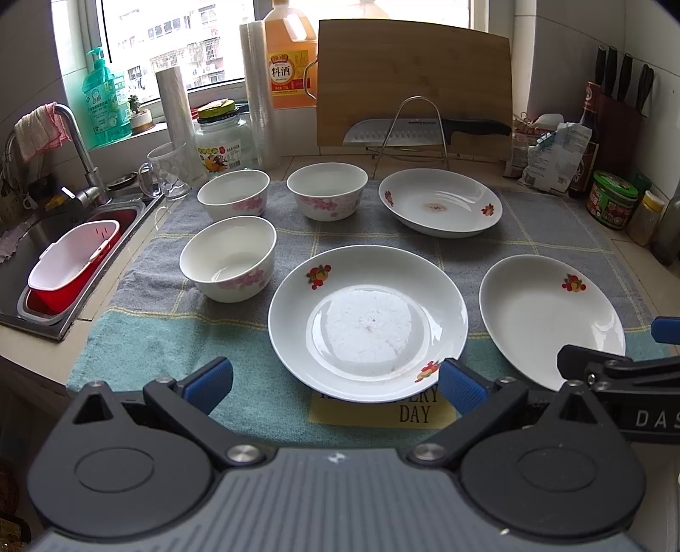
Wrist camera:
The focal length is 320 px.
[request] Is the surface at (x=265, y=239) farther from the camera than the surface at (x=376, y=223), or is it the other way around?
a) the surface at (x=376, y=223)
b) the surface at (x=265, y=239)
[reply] a
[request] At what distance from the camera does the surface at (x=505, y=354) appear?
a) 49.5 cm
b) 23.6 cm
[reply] b
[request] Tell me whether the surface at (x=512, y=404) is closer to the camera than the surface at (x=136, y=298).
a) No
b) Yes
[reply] b
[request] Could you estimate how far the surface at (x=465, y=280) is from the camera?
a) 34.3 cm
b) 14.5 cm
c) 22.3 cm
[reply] a
